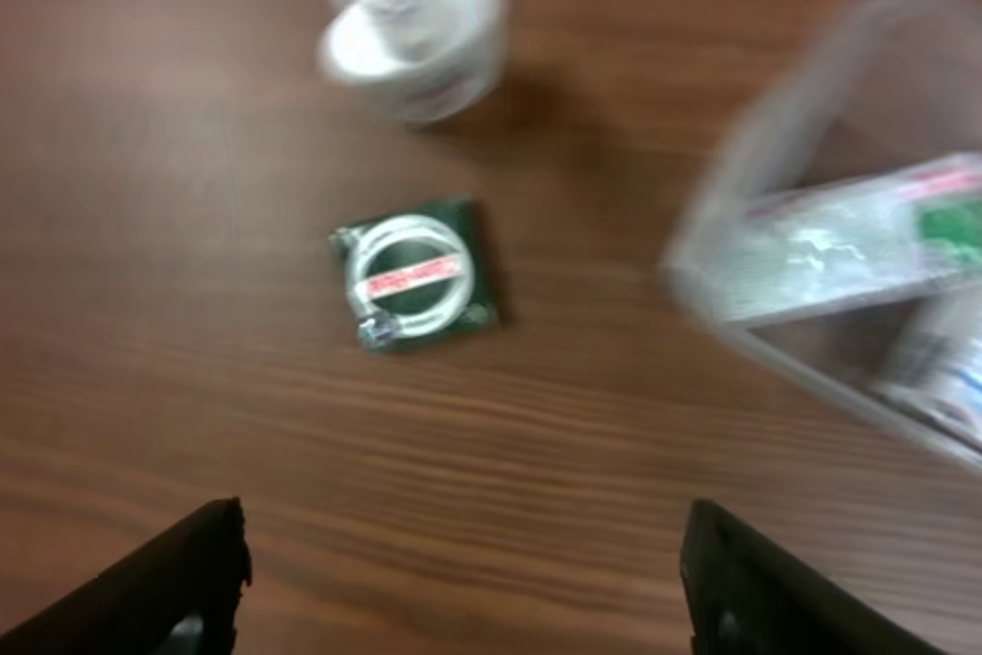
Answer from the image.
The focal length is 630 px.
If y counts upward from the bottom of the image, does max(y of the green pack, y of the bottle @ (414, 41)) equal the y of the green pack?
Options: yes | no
no

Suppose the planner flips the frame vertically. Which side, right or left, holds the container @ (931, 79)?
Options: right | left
right

